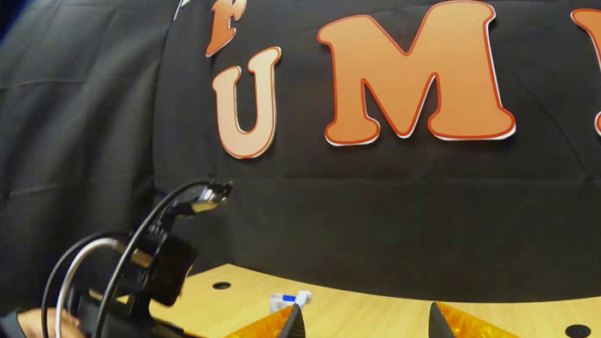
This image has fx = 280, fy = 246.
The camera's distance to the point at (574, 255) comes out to 25.7 centimeters.
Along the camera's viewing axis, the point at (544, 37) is 25.5 centimeters out.
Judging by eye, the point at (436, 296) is 42.3 centimeters from the camera.
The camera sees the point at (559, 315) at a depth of 23.6 centimeters.
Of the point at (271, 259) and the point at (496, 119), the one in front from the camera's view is the point at (496, 119).
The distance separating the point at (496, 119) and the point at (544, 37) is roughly 19.8 centimeters.
